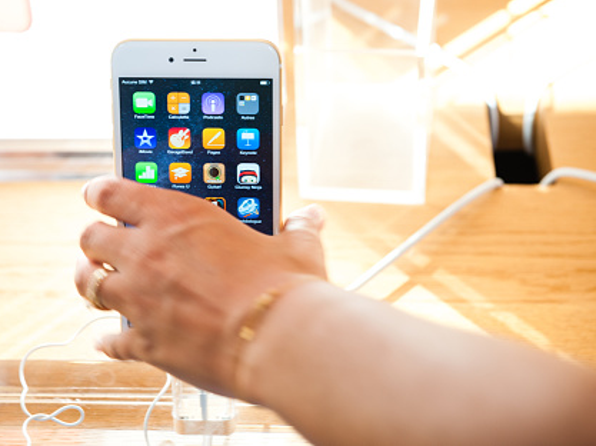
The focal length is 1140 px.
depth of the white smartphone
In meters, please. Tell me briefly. 0.530m from the camera.
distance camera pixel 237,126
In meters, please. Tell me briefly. Around 0.530m.
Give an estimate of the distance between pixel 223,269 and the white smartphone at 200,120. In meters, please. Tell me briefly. Straight line: 0.120m.
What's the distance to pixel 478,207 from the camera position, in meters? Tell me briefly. Roughly 0.646m.
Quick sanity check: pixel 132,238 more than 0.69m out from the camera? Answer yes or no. no
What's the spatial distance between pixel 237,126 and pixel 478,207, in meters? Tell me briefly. About 0.184m apart.
